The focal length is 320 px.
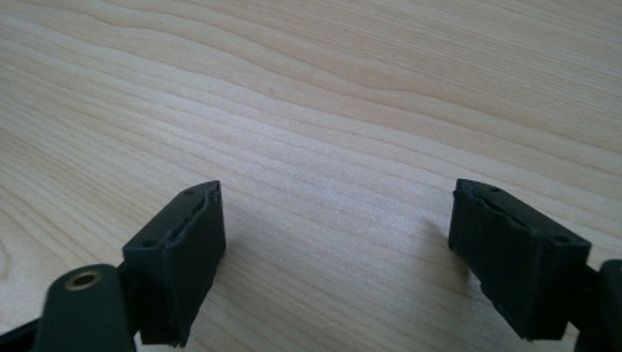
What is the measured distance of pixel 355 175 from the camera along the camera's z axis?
121mm

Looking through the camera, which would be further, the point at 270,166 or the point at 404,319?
the point at 270,166

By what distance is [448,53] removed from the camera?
0.153 meters

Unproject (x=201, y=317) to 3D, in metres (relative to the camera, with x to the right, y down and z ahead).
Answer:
(-0.034, 0.044, 0.098)

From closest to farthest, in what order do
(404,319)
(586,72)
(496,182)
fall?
(404,319), (496,182), (586,72)

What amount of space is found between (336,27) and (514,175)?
10.7 cm

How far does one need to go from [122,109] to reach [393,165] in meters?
0.116

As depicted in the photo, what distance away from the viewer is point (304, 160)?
0.124m

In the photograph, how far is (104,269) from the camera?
0.060 metres

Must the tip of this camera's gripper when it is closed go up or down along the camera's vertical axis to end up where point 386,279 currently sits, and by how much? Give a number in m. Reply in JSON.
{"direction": "down", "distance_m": 0.027}

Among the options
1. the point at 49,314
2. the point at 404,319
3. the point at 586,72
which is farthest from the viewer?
the point at 586,72

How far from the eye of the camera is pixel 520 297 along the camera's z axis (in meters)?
0.066

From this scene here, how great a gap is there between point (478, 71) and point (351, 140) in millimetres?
73

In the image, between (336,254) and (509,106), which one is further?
(509,106)

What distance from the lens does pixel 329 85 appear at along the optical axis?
14.2 centimetres

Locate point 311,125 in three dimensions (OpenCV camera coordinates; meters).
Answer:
(0.001, -0.021, 0.132)

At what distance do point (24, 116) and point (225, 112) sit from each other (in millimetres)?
85

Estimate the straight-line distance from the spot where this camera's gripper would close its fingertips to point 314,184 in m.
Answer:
0.011

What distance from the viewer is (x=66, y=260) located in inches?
4.17

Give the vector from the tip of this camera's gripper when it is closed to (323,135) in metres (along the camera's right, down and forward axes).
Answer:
(-0.004, -0.023, 0.017)

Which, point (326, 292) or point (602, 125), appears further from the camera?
point (602, 125)

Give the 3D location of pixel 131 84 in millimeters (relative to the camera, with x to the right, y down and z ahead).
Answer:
(-81, -41, 143)

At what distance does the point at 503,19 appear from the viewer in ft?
0.541

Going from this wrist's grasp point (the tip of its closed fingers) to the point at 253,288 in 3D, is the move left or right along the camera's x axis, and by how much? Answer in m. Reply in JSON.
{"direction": "left", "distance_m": 0.027}

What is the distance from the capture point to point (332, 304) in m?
0.100

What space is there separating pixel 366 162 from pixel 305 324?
0.203ft

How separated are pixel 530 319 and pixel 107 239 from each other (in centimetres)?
12.3
